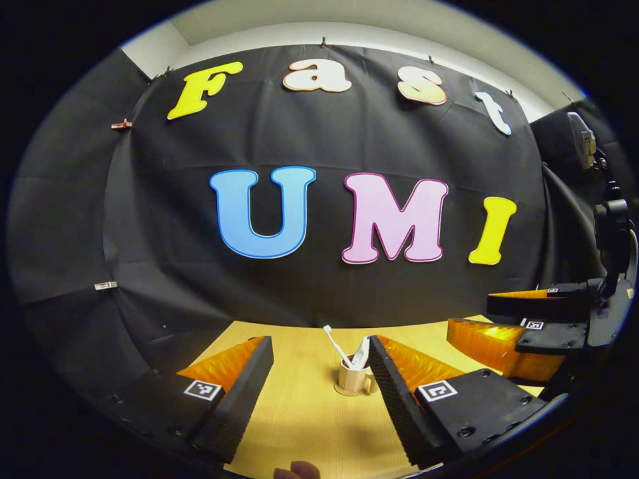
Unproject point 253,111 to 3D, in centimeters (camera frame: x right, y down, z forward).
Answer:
(-22.0, -48.4, 56.3)

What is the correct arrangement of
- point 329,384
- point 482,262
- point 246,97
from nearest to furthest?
point 329,384 < point 246,97 < point 482,262

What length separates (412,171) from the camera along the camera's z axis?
608 millimetres

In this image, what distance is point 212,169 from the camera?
602 mm

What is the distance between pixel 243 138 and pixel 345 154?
0.332 m

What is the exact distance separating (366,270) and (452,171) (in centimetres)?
49.5

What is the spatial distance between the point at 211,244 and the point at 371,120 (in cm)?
70.4

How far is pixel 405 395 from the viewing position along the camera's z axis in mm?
64

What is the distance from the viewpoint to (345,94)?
553mm

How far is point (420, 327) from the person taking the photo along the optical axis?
0.733m

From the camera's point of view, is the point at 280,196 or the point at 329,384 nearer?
the point at 329,384

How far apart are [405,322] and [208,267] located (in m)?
0.779

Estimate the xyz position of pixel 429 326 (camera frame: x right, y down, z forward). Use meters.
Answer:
(0.459, 0.408, 0.734)

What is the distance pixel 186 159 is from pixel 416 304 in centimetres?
103.2

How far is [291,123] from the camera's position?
57.7cm

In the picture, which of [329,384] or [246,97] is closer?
[329,384]

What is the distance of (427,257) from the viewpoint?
0.662m

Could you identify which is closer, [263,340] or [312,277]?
[263,340]

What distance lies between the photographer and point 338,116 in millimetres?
573

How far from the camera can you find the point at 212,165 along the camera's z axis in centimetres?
60.0

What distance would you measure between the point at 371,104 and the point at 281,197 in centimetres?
47.0

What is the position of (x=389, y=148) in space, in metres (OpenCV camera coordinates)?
(0.221, -0.329, 0.594)

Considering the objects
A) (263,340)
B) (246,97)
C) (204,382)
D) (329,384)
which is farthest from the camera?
(246,97)
